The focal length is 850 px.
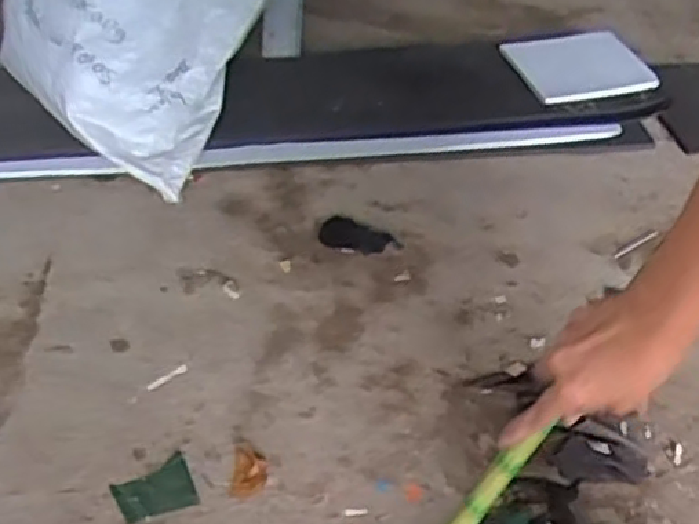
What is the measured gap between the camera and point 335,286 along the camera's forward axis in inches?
48.93

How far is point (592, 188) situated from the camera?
148.3cm

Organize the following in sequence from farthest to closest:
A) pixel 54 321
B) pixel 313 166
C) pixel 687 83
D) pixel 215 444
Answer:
pixel 687 83 > pixel 313 166 > pixel 54 321 > pixel 215 444

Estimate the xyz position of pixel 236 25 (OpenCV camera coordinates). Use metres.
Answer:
(-0.173, -0.362, 1.287)

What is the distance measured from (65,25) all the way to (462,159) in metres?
0.679

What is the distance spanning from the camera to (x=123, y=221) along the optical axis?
4.259 feet

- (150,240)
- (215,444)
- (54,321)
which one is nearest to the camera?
(215,444)

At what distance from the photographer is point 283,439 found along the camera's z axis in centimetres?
105.1

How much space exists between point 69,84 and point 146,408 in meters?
0.514

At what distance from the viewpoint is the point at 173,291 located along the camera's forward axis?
47.72 inches

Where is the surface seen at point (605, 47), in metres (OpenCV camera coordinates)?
(0.535, -0.447, 1.749)

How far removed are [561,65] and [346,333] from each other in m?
0.853

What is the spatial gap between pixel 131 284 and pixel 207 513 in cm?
37.5

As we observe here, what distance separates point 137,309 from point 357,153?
0.481 metres

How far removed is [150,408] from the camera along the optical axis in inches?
41.87

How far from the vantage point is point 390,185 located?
1419 mm

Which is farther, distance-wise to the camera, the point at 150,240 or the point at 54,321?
the point at 150,240

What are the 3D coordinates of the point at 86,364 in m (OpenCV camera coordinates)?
(-0.342, 0.133, 1.108)

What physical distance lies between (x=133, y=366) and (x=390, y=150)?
0.590m

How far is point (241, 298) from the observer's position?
3.958 ft

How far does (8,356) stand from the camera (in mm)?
1120

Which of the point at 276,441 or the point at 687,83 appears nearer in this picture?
the point at 276,441

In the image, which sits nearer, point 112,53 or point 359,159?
point 112,53
